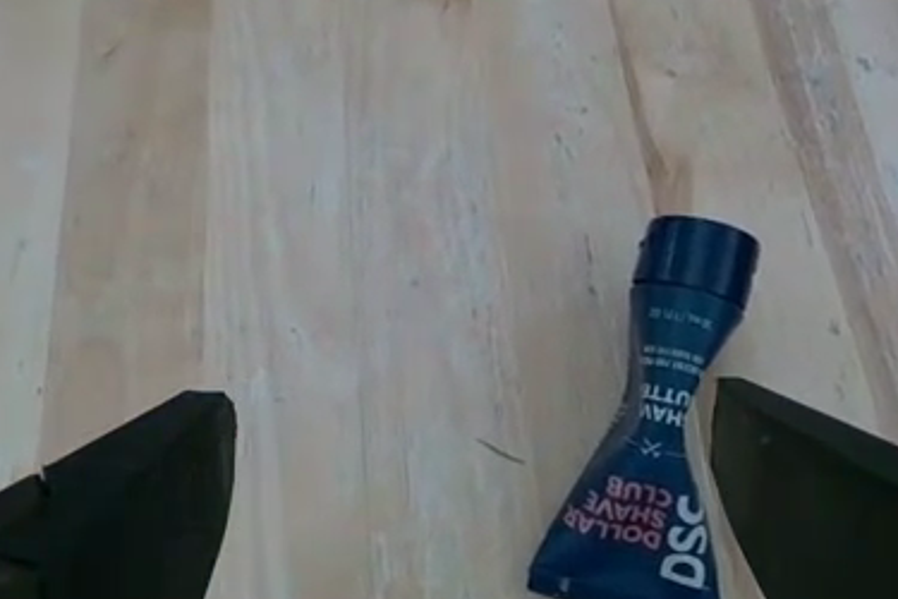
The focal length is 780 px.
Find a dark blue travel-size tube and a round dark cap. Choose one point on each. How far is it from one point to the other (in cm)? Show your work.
Dark blue travel-size tube: at (623, 561), depth: about 19.0 cm
Round dark cap: at (698, 252), depth: about 19.3 cm
Difference in the image plane: about 7.8 cm
Depth difference = 19.3 - 19.0 = 0.3 cm
Straight-line distance = sqrt(difference in the image plane^2 + depth difference^2) = sqrt(7.8^2 + 0.3^2) = 7.8 cm
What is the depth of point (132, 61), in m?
0.275
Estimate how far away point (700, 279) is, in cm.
19.1
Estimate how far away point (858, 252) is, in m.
0.231
